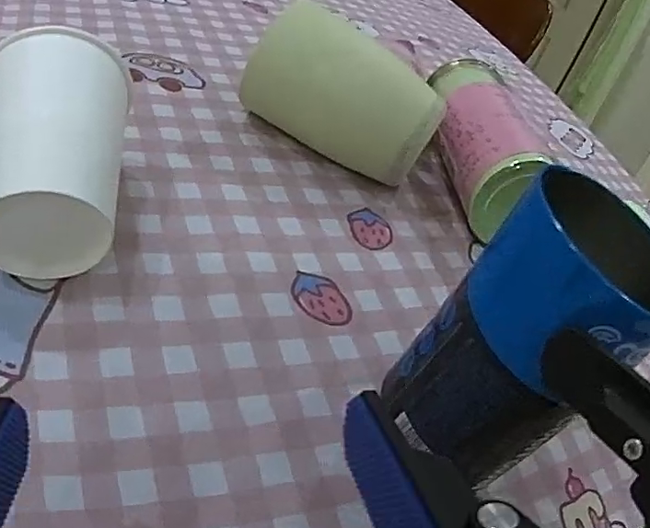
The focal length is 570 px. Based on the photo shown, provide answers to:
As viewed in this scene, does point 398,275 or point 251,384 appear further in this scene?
point 398,275

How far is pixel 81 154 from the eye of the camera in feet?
0.60

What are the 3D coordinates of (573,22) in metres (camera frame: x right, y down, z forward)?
(1.104, -0.979, 2.093)

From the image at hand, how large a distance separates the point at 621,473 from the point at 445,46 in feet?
1.65

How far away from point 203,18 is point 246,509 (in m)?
0.39

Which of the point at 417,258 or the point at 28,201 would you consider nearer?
the point at 28,201

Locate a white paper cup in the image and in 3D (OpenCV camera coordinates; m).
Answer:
(44, 168), at (-0.091, -0.032, 0.169)

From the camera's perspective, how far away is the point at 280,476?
0.611 ft

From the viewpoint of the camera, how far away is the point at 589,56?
2101mm

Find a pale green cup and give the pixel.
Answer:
(341, 104)

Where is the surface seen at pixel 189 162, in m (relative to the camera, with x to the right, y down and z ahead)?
(-0.069, -0.053, 0.286)

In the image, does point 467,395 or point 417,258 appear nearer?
point 467,395

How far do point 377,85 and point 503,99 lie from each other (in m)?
0.10

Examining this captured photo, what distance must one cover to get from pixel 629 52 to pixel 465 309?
2.34m

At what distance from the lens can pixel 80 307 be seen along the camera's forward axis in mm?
199

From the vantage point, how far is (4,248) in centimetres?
18.0

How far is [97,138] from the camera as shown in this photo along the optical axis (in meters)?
0.19

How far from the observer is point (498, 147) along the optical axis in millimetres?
314

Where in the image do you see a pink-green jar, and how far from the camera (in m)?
(487, 141), 0.323 m

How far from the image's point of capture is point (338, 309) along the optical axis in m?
0.25
